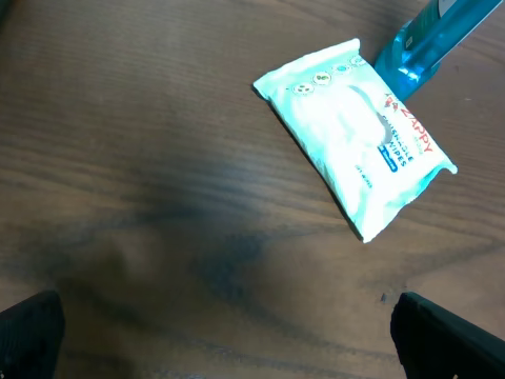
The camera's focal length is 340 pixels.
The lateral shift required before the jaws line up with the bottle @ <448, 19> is 14.1 centimeters to the right.
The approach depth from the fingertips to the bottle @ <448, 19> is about 16.8 centimeters.
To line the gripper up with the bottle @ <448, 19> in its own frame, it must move 7.5 centimeters up.
